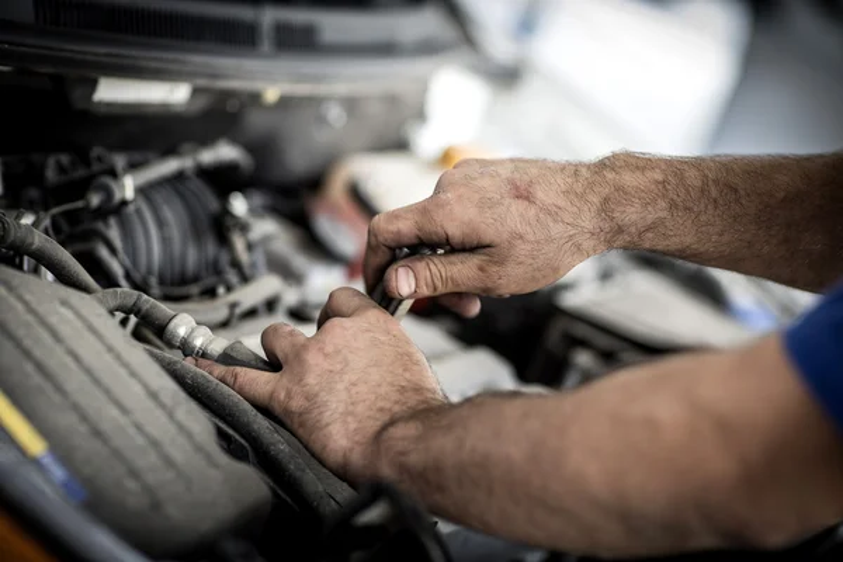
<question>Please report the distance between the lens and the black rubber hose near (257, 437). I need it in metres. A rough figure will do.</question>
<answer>0.81 m</answer>
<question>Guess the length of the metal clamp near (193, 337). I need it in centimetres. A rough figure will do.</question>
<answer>5 cm</answer>
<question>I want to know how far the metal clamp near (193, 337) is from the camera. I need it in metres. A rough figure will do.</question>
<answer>0.88 m</answer>
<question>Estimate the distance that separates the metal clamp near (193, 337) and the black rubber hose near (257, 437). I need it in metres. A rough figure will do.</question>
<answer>0.12 m</answer>
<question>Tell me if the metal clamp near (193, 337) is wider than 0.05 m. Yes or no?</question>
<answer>No</answer>
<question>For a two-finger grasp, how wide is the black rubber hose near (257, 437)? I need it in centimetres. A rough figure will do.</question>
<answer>2 cm</answer>
